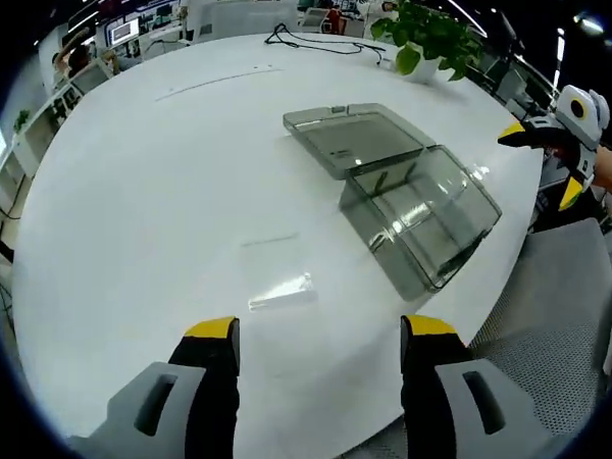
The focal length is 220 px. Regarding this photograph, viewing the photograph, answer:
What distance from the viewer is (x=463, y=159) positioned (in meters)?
0.291

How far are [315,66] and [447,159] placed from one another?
1.317 feet

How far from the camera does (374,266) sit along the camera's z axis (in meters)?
0.177

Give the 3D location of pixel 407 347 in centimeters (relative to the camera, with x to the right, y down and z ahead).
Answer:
(4.5, 5.4, 8.0)

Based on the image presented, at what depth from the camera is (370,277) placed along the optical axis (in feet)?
0.561

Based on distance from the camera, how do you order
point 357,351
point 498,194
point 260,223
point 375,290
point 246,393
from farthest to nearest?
point 498,194 → point 260,223 → point 375,290 → point 357,351 → point 246,393

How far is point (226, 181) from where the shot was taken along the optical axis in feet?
0.676

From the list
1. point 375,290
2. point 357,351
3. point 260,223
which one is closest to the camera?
point 357,351

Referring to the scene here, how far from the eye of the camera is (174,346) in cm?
12.5

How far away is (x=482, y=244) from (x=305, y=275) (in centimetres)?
22.6

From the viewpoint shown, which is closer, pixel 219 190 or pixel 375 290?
pixel 375 290

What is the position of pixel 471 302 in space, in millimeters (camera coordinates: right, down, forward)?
(170, 77, 164)

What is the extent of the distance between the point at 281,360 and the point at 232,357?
2.51 inches

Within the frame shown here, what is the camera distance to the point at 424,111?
366 millimetres

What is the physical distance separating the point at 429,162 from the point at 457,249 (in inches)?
4.39

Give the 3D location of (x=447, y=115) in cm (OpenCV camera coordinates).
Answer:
(34.2, -27.8, 38.7)

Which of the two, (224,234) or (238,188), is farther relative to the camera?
(238,188)

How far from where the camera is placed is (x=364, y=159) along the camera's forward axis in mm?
202

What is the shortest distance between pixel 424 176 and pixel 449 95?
585mm

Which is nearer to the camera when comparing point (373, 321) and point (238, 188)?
point (373, 321)

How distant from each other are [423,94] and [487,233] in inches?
19.35

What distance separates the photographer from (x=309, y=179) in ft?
0.717

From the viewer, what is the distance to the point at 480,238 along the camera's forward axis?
5.97 inches
